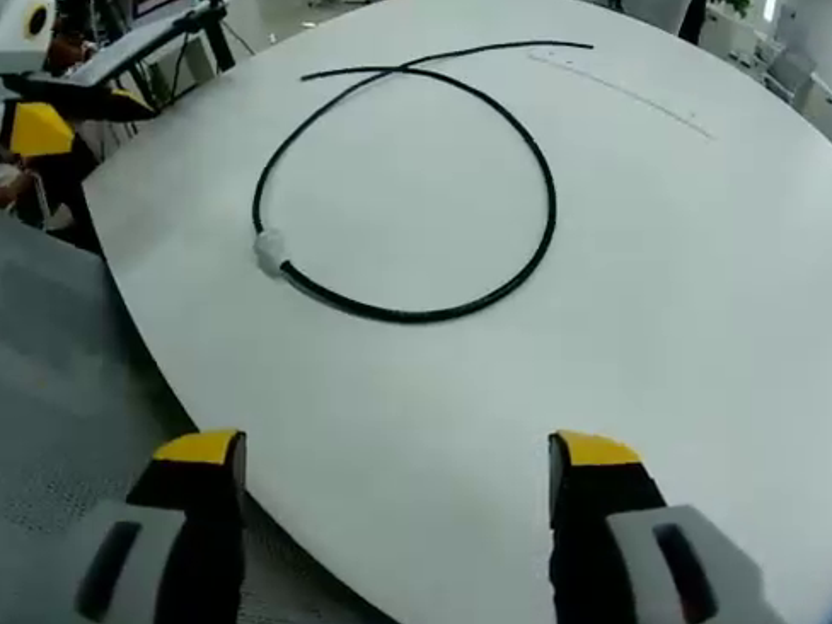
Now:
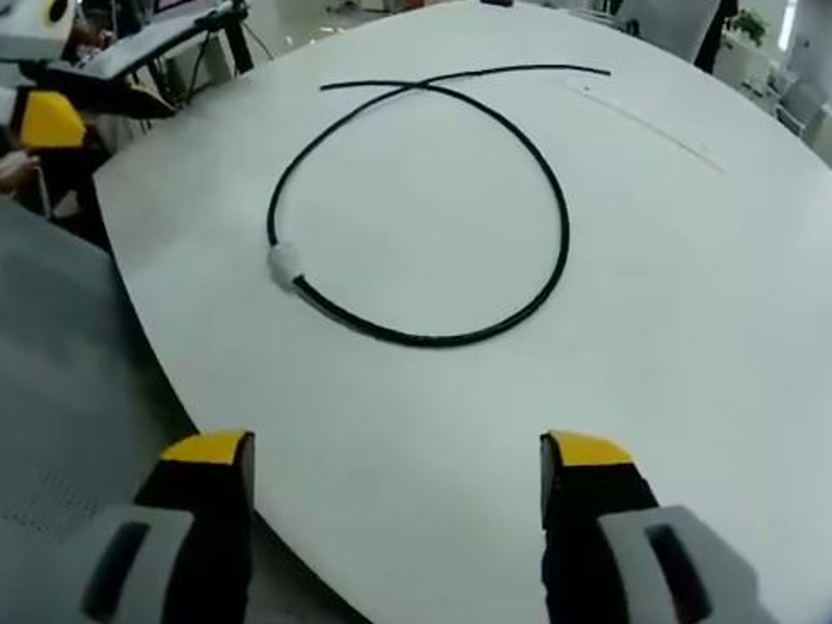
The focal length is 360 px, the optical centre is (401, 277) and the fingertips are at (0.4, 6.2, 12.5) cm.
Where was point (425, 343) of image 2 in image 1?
[412, 319]
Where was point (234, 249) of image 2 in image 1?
[221, 241]
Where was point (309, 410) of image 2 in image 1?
[300, 394]
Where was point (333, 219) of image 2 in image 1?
[318, 203]
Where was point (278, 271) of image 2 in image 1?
[265, 258]
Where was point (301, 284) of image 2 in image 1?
[288, 269]
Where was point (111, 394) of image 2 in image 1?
[111, 398]
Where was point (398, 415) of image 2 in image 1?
[387, 394]
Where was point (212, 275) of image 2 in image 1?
[201, 267]
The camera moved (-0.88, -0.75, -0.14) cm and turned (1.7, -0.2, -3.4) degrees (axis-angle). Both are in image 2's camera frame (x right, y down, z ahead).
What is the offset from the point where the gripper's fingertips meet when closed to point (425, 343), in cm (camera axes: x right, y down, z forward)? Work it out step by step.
In image 1: (412, 319)
Lens distortion: small
With the camera's turn undone = (412, 319) rotated by (-1.7, 0.2, 3.4) degrees = (410, 330)
Disparity in x = 410 - 425 = -15 px
Pixels from centre = 410 - 401 = 9 px
Depth = (focal length * move right - pixels from centre * move ahead) / disparity = (360 * (-0.88) - 9 * (-0.14)) / (-15) = (-316.8 - (-1.26)) / (-15) = -315.54 / (-15) = 21.0 cm
Right of the camera = (x - centre x) * depth / focal length = (425 - 401) * 21.0 / 360 = 1.4 cm
Down from the camera = (y - centre y) * depth / focal length = (343 - 277) * 21.0 / 360 = 3.9 cm
From the fingertips = (right, down, depth) - fingertips = (1.4, 3.9, 21.0) - (0.4, 6.2, 12.5) = (1.0, -2.3, 8.5) cm
Is that point where the fingertips would close? no
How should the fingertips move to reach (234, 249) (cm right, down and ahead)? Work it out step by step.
In image 1: (221, 241)
Lens distortion: too large to triangulate
Depth by eye ≈ 27.7 cm
Right of the camera ≈ -14.0 cm
Down from the camera ≈ -2.3 cm
From the fingertips = (right, down, depth) - fingertips = (-14.0, -2.3, 27.7) - (0.4, 6.2, 12.5) = (-14.4, -8.5, 15.2) cm
Is that point where the fingertips would close? no
